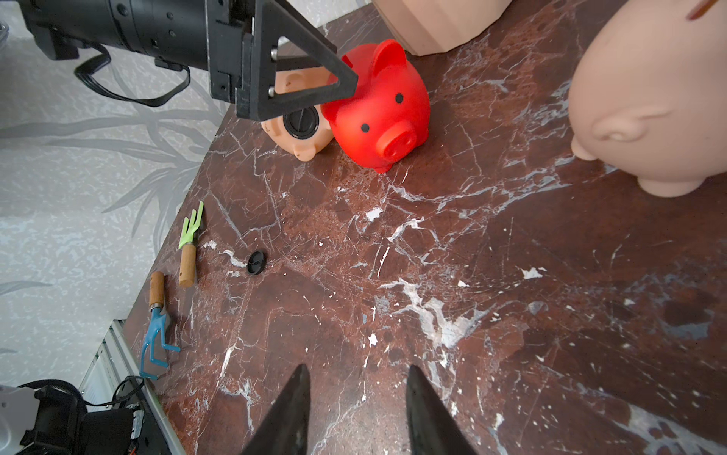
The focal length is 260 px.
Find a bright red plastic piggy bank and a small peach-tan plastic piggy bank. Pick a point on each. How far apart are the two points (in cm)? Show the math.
Bright red plastic piggy bank: at (379, 122), depth ≈ 22.7 cm
Small peach-tan plastic piggy bank: at (647, 97), depth ≈ 12.3 cm
Offset in the image plane ≈ 12.3 cm
Depth offset = 22.7 − 12.3 = 10.4 cm
Total distance = √(offset in the image plane² + depth offset²) = √(12.3² + 10.4²) = 16.1 cm
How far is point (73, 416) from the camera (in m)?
0.342
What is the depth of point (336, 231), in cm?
31.6
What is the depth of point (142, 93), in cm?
58.3
